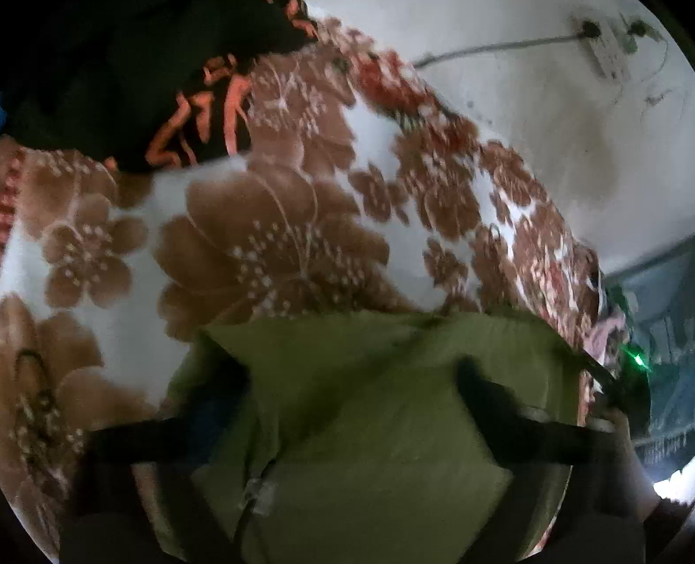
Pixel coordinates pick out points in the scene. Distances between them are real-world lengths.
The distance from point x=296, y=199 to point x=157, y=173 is 0.118 meters.
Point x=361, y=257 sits 0.240 meters from the camera.
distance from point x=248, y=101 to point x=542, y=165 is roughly 0.687 meters
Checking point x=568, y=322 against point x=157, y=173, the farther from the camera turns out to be point x=568, y=322.
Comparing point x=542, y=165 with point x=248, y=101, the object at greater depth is point x=542, y=165.
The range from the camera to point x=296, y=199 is 0.219 meters.
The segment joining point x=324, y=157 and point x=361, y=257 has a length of 0.111 meters.
